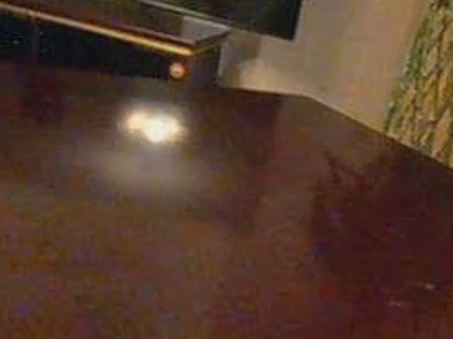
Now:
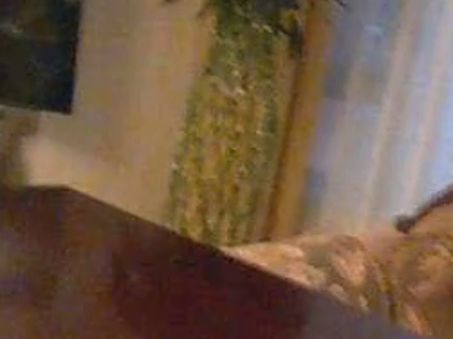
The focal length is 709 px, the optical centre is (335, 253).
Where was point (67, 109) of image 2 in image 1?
[290, 35]
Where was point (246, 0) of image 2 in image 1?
out of view
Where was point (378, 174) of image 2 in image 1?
out of view
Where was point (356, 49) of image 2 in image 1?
out of view
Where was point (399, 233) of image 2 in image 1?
out of view
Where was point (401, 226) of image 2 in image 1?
out of view
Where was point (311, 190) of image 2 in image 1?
out of view
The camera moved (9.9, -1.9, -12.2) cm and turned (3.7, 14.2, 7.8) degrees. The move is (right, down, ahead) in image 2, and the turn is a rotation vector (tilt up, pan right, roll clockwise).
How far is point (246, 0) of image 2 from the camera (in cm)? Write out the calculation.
Match in image 1: out of view, so can't triangulate
Depth: about 208.9 cm
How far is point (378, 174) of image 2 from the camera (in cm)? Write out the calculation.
Match in image 1: out of view, so can't triangulate
Depth: about 279.0 cm
